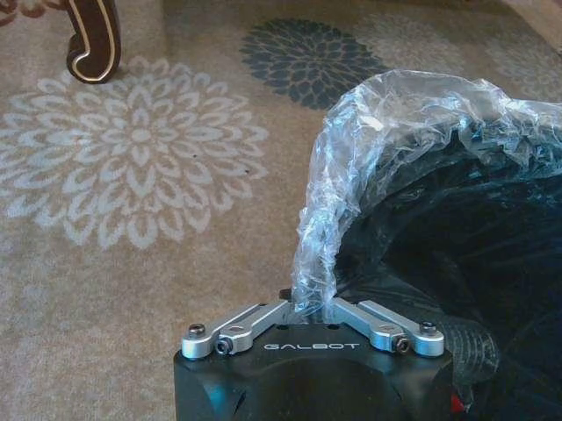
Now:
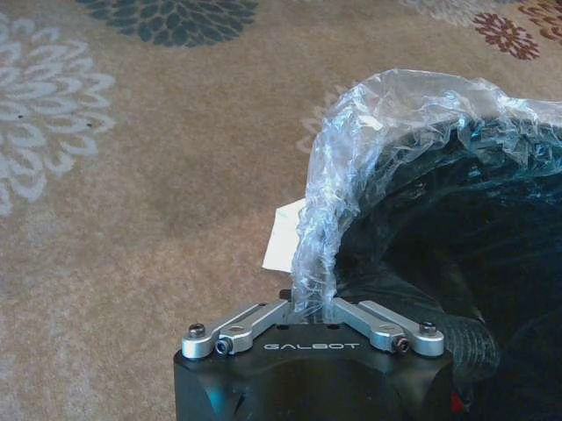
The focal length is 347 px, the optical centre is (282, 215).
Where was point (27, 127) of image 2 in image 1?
[199, 166]
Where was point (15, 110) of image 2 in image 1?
[191, 149]
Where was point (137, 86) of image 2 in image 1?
[286, 142]
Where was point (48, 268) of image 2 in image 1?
[208, 296]
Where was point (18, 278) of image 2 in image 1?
[185, 300]
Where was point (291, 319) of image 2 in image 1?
moved
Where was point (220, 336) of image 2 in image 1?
on the gripper
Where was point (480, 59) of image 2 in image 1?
out of view
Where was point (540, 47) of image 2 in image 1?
out of view
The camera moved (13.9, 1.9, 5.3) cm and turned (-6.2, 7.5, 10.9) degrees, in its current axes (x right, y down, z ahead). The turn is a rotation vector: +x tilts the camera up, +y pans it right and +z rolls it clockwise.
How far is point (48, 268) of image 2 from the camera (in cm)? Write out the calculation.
In image 1: (208, 296)
Lens distortion: small
With the camera's turn undone = (208, 296) rotated by (6.2, -7.5, -10.9) degrees = (175, 276)
Shift in x = 175 - 48 = 127 px
Pixels from centre = 175 - 282 = -107 px
Depth = (focal length × move right - pixels from centre × move ahead) / shift = (347 × 13.9 - (-107) × 5.3) / 127 = (4823.3 - (-567.1)) / 127 = 5390.4 / 127 = 42.4 cm
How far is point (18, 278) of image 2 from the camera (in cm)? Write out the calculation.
In image 1: (185, 300)
Lens distortion: small
With the camera's turn undone = (185, 300) rotated by (6.2, -7.5, -10.9) degrees = (152, 285)
Shift in x = 152 - 18 = 134 px
Pixels from centre = 152 - 282 = -130 px
Depth = (focal length × move right - pixels from centre × move ahead) / shift = (347 × 13.9 - (-130) × 5.3) / 134 = (4823.3 - (-689)) / 134 = 5512.3 / 134 = 41.1 cm
